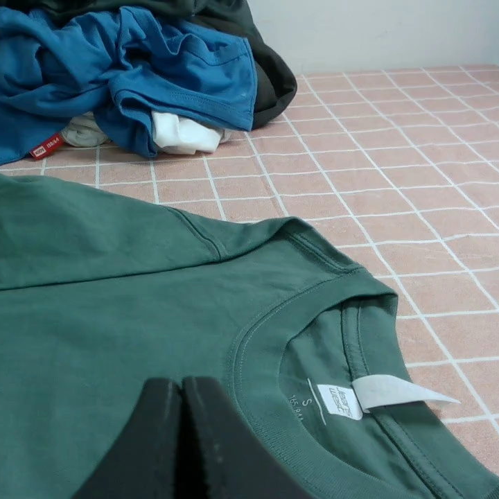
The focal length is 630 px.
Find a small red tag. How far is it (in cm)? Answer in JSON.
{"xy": [44, 150], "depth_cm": 57.6}
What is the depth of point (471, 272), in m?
0.421
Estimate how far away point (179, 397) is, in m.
0.105
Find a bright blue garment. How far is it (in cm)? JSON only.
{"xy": [121, 64], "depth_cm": 55.6}
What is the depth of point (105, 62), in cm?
54.7
